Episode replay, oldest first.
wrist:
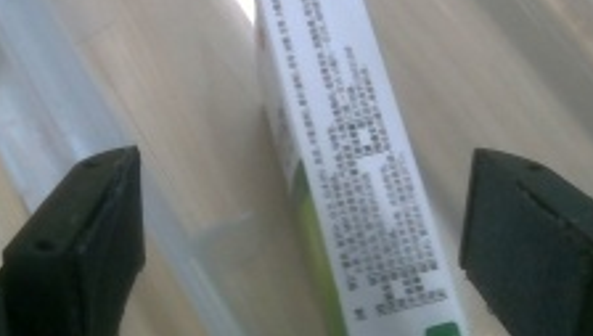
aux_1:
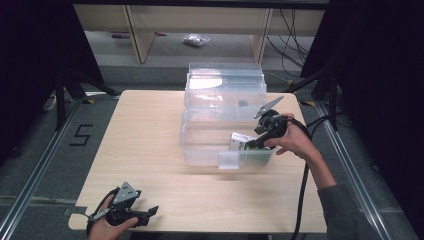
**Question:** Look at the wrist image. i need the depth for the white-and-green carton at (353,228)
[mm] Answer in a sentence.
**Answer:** I'd estimate 141 mm.

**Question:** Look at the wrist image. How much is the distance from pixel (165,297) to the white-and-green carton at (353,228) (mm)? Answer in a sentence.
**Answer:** It's about 114 mm.

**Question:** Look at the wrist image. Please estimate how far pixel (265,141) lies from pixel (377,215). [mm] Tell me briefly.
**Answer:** Best guess: 109 mm.

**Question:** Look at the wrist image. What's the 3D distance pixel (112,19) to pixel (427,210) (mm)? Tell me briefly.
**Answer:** Somewhere around 176 mm.

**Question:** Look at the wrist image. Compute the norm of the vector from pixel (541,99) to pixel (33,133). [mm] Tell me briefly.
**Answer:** Around 204 mm.

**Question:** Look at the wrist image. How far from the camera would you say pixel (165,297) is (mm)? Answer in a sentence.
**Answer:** I'd estimate 227 mm.

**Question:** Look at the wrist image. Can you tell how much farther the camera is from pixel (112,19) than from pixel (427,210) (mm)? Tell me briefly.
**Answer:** 109 mm behind.

